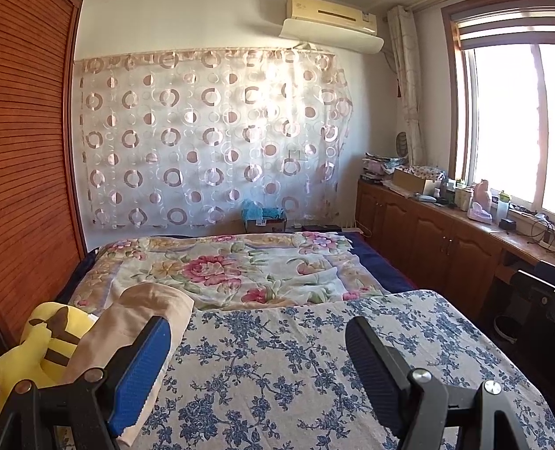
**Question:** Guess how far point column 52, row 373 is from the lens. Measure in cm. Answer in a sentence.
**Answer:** Relative to the camera, point column 52, row 373 sits at a depth of 32.5 centimetres.

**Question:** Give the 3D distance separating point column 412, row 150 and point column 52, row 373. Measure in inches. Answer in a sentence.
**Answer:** The vector from point column 412, row 150 to point column 52, row 373 has a length of 95.0 inches.

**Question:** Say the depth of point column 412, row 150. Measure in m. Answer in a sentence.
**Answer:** Along the camera's viewing axis, point column 412, row 150 is 1.968 metres out.

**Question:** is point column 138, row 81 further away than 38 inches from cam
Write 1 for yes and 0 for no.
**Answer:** 1

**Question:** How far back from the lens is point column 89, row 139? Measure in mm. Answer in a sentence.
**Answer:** The z-distance from the camera to point column 89, row 139 is 1685 millimetres.

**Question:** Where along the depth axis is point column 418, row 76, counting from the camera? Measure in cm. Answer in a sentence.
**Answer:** The depth of point column 418, row 76 is 176.5 centimetres.

